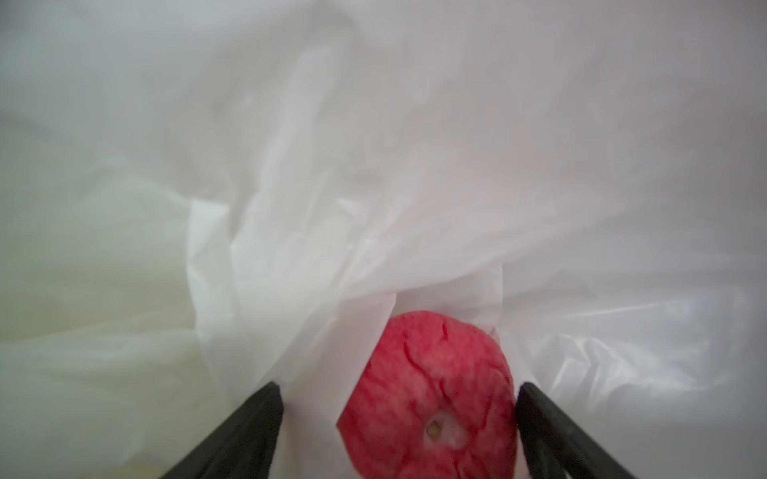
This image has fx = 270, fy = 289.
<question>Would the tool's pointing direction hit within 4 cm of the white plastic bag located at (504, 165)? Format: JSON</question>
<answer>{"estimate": false}</answer>
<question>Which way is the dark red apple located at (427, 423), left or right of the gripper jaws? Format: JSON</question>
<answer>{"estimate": "right"}</answer>
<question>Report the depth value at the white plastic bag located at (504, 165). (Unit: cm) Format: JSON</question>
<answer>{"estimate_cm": 15.9}</answer>
